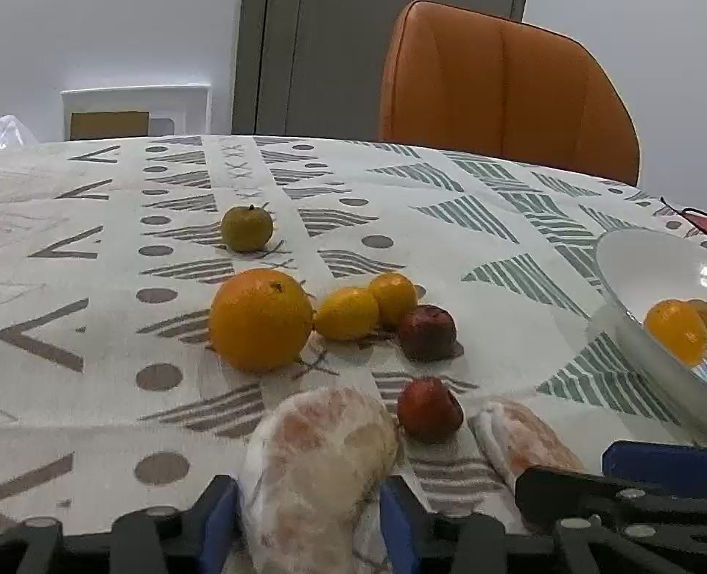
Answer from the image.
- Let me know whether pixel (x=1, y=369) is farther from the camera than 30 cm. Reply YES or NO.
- NO
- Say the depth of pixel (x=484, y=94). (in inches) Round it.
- about 30 in
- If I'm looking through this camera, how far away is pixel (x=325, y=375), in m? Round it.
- about 0.22 m
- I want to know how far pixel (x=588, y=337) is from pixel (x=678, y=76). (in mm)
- about 1090 mm
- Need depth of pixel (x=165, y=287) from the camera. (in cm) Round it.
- about 24 cm
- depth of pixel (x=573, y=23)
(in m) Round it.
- about 1.36 m
